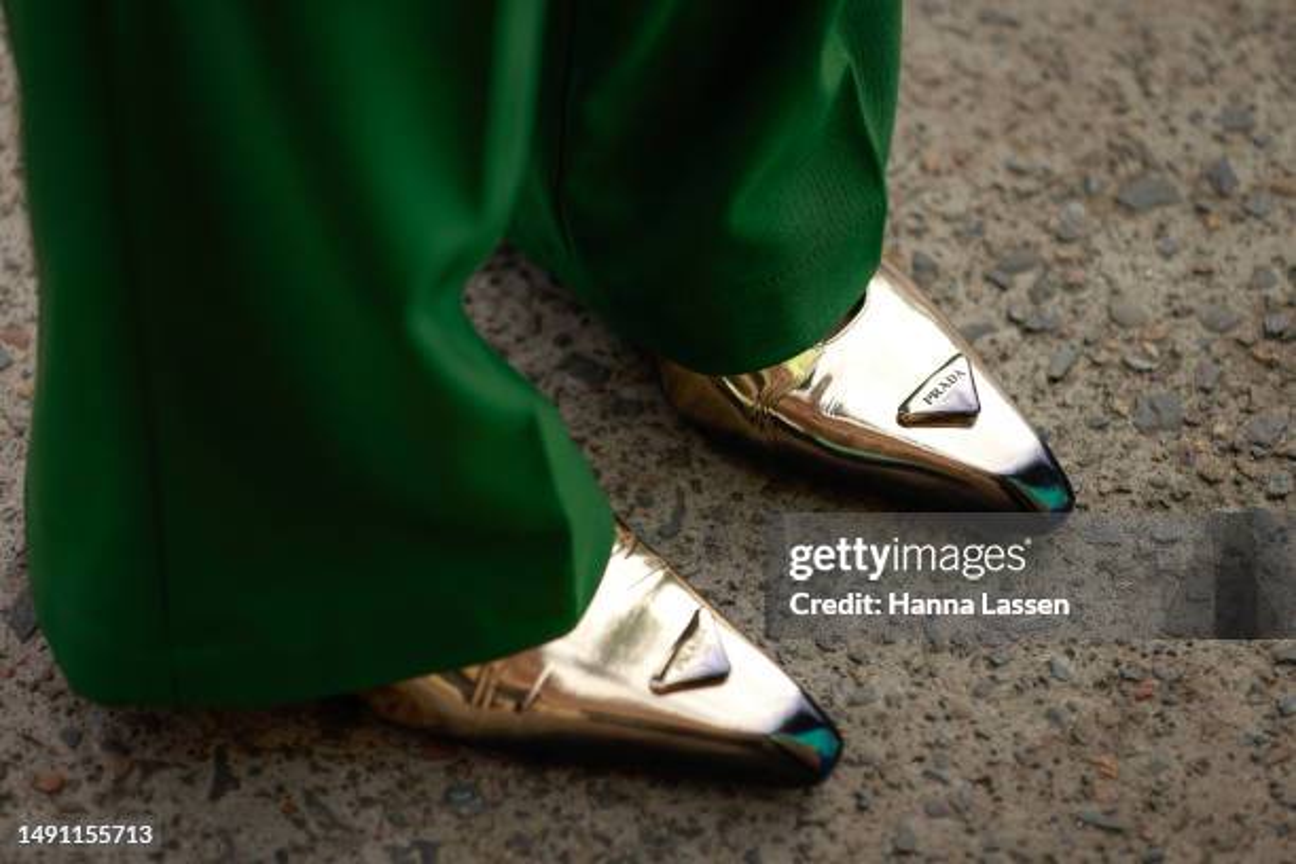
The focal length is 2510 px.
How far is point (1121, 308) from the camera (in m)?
1.141
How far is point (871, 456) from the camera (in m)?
1.032
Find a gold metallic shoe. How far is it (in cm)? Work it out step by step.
Pixel: (634, 685)
Endpoints: (371, 693), (820, 710)
Span in the image = √((820 − 371)² + (710 − 693)²) = 449 px
Physical span ≈ 16.9 cm
Depth = focal length × physical span ÷ span in the image = 2510 × 16.9 ÷ 449 = 94.5 cm
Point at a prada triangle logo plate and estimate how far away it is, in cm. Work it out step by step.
Pixel: (693, 657)
Endpoints: (663, 693), (716, 625)
Span in the image = √((716 − 663)² + (693 − 625)²) = 86 px
Physical span ≈ 3.2 cm
Depth = focal length × physical span ÷ span in the image = 2510 × 3.2 ÷ 86 = 93.4 cm
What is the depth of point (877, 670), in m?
1.010
